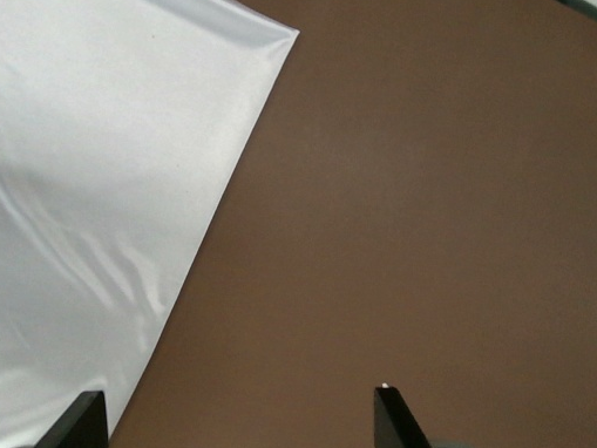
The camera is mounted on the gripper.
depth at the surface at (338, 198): 22.4in
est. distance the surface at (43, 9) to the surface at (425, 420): 27.6in
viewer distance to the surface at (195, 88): 20.9in
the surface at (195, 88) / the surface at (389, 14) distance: 9.7in
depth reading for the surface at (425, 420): 24.6in
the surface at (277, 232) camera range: 22.3in
